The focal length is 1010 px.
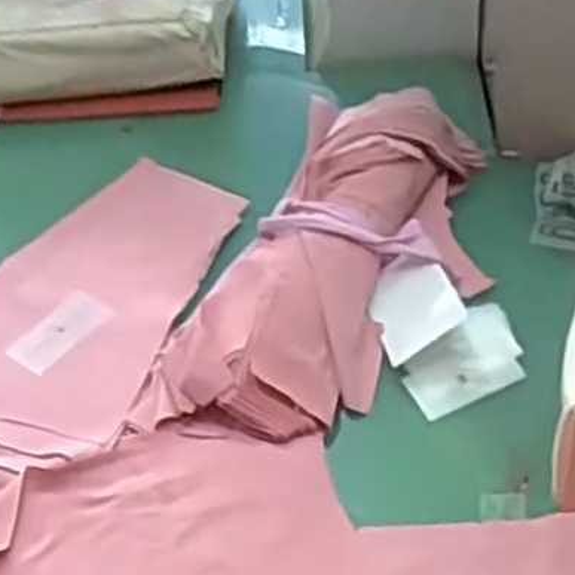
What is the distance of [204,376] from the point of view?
0.440m

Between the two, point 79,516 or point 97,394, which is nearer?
point 79,516

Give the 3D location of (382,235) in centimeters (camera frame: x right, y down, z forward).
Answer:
(4.5, -2.4, 48.9)

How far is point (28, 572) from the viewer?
40.4 cm

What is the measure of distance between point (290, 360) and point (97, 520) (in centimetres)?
10.6

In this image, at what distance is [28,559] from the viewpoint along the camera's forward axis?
0.408 metres

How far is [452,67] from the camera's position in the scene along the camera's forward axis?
62.1 centimetres

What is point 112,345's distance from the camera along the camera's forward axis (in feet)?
1.586

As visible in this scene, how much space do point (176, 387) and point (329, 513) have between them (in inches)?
3.60

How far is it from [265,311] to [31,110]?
25.5cm

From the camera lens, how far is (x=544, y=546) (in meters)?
0.387

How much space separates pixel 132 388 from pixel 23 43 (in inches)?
9.24

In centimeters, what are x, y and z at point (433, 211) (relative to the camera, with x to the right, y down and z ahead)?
(7.4, -3.7, 51.9)

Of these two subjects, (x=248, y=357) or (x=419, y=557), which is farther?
(x=248, y=357)

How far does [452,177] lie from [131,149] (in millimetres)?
187

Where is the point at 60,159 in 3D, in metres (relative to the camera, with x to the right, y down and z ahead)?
(-0.129, -0.070, 0.603)

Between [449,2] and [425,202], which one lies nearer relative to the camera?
[425,202]

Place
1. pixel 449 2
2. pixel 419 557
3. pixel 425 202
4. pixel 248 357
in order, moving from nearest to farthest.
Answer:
pixel 419 557
pixel 248 357
pixel 425 202
pixel 449 2

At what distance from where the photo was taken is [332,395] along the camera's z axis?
440 millimetres

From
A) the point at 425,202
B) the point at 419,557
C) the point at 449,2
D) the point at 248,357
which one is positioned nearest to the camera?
the point at 419,557

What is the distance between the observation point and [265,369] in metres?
0.432

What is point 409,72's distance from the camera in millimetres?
625

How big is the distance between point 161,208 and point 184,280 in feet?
0.183
